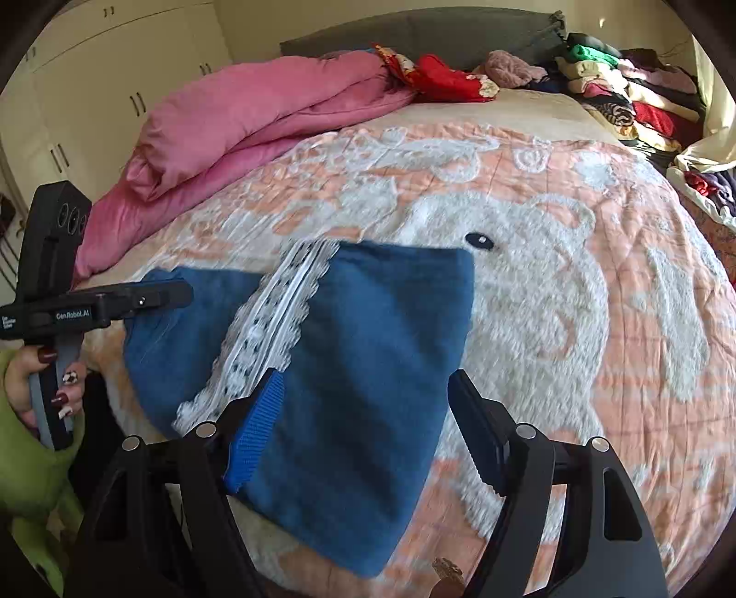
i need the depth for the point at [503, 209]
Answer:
11.3 inches.
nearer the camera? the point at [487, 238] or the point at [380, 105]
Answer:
The point at [487, 238].
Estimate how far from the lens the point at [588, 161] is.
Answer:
13.6 inches.
